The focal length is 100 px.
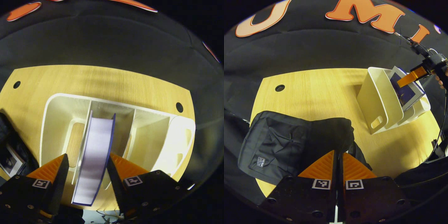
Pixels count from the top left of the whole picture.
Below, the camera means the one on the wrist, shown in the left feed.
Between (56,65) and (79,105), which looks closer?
(79,105)

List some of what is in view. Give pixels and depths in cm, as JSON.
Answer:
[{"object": "pale wooden table", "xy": [101, 81], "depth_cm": 38.8}]

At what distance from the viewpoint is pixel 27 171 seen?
8.05 inches

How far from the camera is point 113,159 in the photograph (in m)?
0.13

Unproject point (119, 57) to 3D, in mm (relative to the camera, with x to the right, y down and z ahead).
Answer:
(44, -222, 314)

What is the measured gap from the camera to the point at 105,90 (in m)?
0.38

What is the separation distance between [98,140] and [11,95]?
0.55 meters

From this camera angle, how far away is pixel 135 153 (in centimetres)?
29.3

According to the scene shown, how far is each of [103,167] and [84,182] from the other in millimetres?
41

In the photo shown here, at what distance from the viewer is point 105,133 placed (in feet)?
0.47

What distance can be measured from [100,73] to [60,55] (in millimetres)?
193

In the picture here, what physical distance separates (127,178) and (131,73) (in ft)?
1.45

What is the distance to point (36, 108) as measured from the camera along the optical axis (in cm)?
31.7

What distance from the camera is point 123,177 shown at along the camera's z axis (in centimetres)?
8.2

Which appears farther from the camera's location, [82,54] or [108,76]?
[108,76]

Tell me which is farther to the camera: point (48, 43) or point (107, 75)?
point (107, 75)

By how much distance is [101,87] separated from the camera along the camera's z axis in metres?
0.38

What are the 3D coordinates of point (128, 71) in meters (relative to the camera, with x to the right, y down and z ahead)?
(0.085, -0.206, 0.414)
